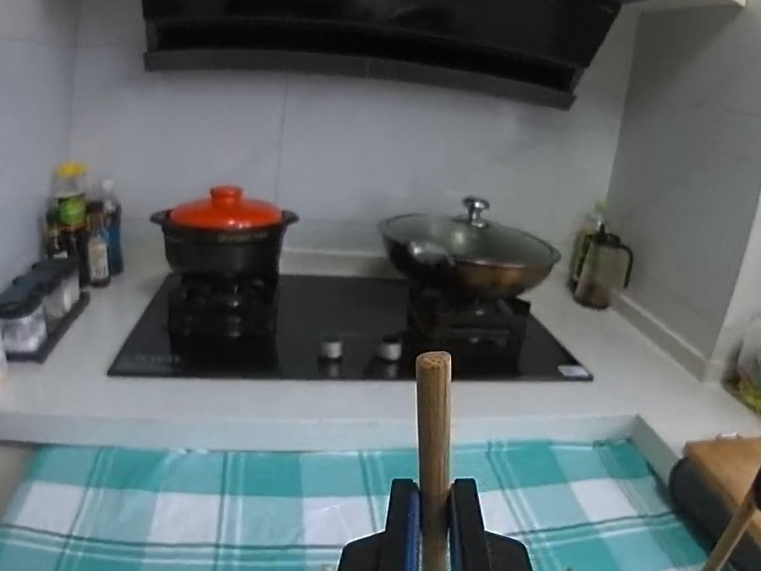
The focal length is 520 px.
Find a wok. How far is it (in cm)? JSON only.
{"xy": [472, 257], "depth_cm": 77.8}
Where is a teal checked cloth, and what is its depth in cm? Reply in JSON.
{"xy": [115, 544], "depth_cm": 45.8}
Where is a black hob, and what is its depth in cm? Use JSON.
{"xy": [355, 311], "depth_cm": 92.7}
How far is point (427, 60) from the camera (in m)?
0.890
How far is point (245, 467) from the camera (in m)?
0.606
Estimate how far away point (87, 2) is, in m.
0.717
